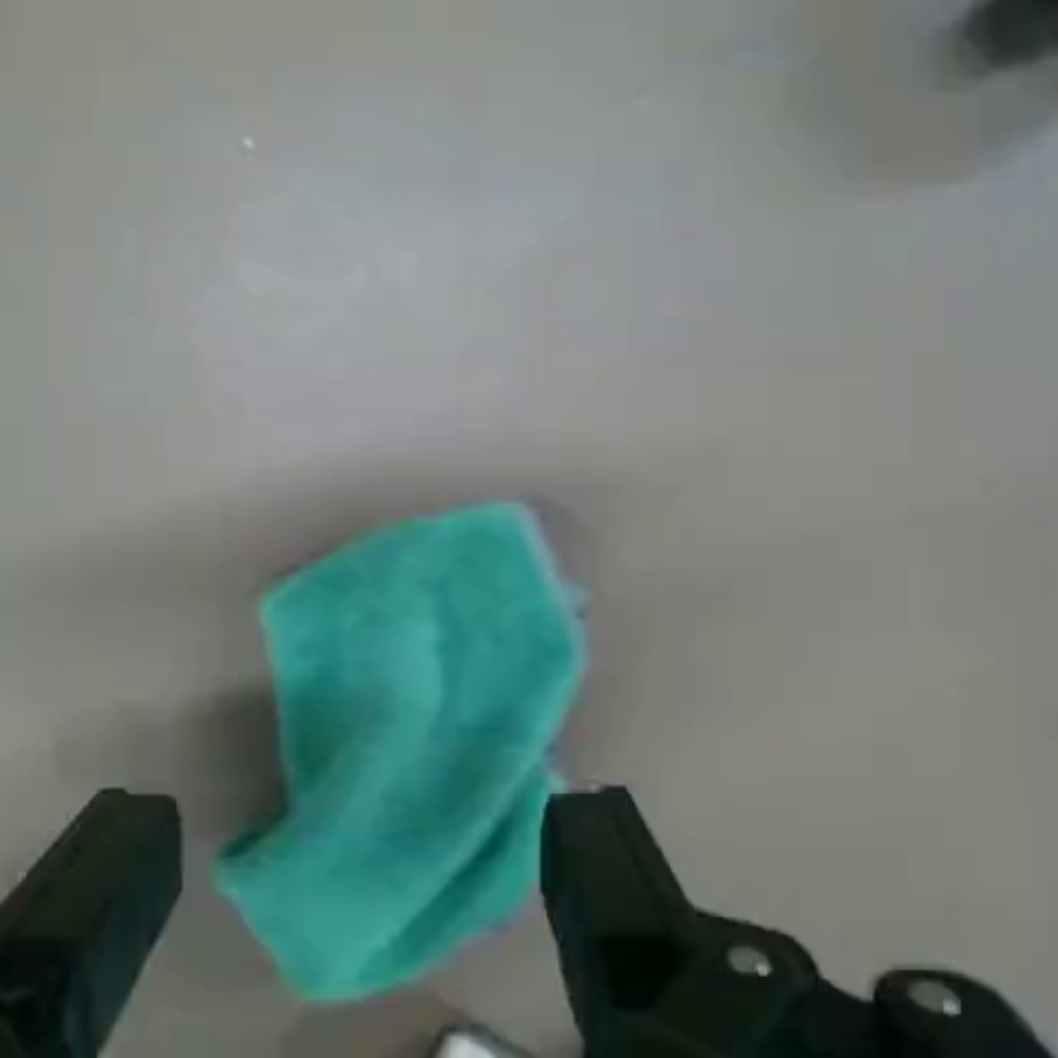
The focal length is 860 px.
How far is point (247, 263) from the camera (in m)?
0.26
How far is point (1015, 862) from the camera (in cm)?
30.2
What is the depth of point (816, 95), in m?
0.26
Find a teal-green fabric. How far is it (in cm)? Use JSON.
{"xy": [426, 655], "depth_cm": 25.1}
